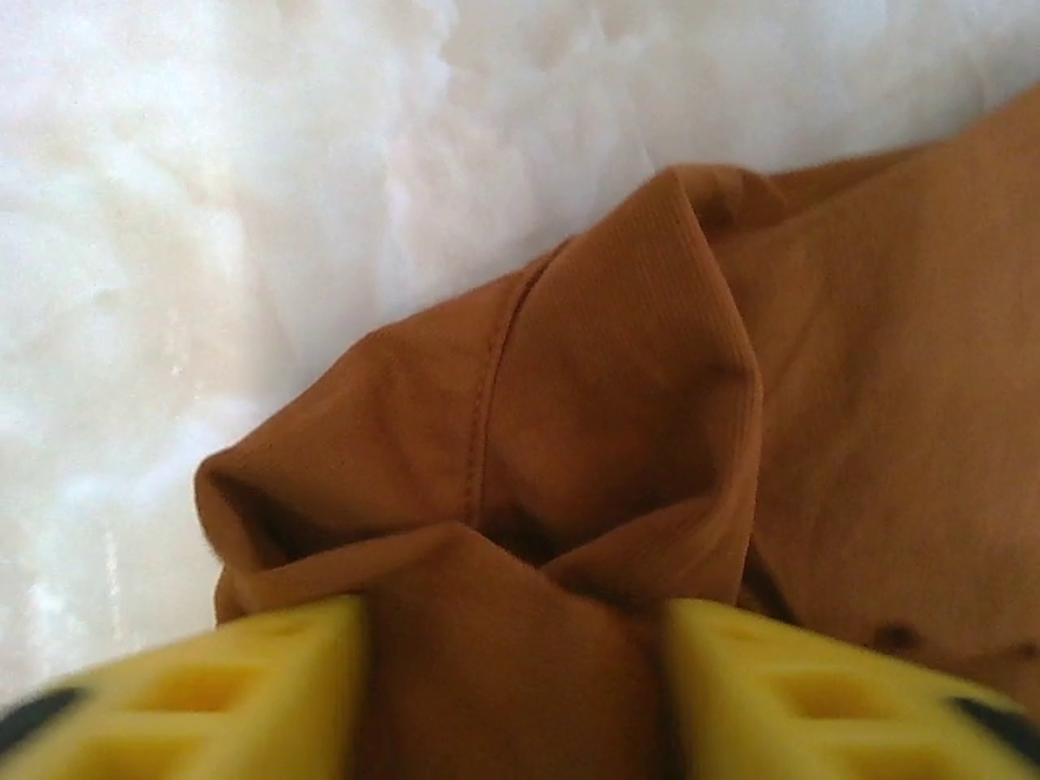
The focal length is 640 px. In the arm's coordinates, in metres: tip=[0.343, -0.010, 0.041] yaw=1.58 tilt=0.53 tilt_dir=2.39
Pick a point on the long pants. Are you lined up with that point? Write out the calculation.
Long pants: pixel (619, 374)
Spot straight below the gripper: (514, 628)
Offset right in the image ≈ 0.019 m
Offset up in the image ≈ 0.037 m
Image right, in the arm's axes = (cos(yaw), sin(yaw)) = (cos(1.58), sin(1.58)) = (-0.009, 1.000)
Image up, in the arm's axes = (-sin(yaw), cos(yaw)) = (-1.000, -0.009)
Move = offset right × image right + offset up × image up = 0.019 × (-0.009, 1.000) + 0.037 × (-1.000, -0.009) = (-0.037, 0.019) m
New position = tip + move = (0.343, -0.010) + (-0.037, 0.019) = (0.306, 0.009) m
Distance to move = √((-0.037)² + 0.019²) = 0.042 m
Lined up (within 0.02 m)? 0.042 ≥ 0.02, so no
